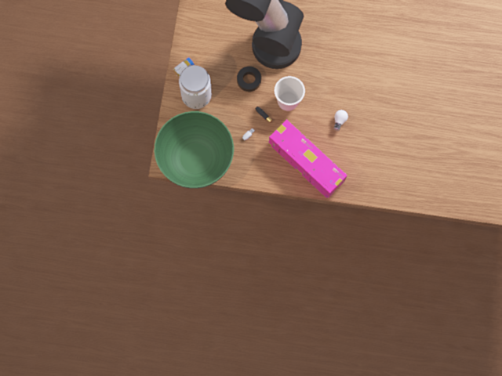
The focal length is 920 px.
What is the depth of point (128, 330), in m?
2.832
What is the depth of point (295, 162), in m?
2.266
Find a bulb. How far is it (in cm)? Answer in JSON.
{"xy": [340, 119], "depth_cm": 231.7}
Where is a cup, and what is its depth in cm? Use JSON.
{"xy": [289, 92], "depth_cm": 235.9}
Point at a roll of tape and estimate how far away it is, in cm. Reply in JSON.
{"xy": [246, 85], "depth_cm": 234.6}
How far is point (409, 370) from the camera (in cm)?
281.5
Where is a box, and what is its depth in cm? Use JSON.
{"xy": [307, 159], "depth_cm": 225.6}
